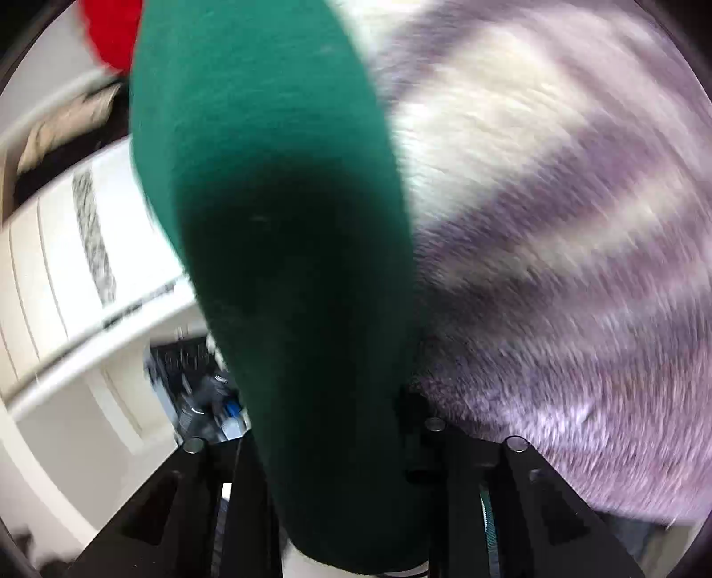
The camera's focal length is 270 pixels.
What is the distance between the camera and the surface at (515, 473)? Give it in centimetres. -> 5.2 centimetres
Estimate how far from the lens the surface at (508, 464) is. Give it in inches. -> 2.2 inches
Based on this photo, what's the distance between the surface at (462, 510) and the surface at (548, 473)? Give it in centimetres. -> 2.8 centimetres
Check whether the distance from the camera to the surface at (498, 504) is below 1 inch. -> No
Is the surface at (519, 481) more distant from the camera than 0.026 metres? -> Yes
